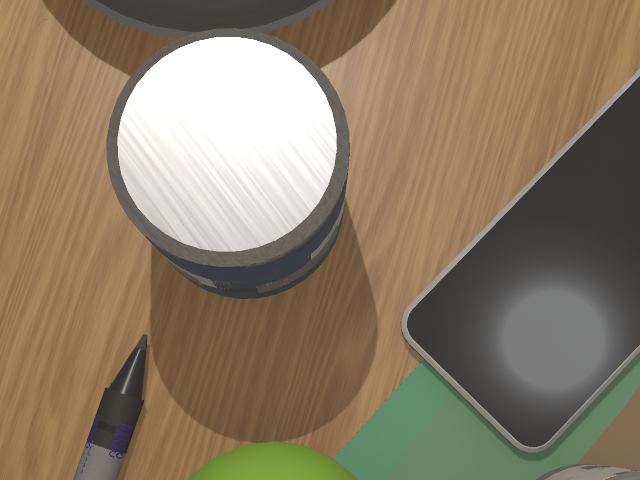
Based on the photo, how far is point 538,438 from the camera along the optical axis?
1.548ft

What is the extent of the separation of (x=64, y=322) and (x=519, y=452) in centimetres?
17.9

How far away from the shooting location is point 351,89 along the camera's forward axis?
0.500 metres

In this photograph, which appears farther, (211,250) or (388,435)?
(388,435)

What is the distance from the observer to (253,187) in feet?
1.257

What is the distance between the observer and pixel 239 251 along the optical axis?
38.1cm

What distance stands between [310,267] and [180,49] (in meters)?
0.108

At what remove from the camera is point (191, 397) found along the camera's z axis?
484 millimetres

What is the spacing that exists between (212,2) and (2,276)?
0.434 ft

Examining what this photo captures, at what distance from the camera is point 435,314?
478mm

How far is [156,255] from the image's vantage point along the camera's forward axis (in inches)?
19.34

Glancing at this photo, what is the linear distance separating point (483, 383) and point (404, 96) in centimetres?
11.5

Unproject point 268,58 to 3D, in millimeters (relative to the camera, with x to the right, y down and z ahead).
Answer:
(-16, -55, 389)

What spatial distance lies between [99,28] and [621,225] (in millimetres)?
216

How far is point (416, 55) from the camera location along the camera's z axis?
1.648ft

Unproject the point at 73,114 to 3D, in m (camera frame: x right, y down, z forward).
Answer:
(-0.096, -0.049, 0.499)

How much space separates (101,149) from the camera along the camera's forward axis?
19.57 inches

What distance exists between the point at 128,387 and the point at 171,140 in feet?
0.403

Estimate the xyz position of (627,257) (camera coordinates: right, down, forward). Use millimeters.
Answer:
(115, 7, 481)

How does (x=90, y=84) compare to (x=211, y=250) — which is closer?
(x=211, y=250)
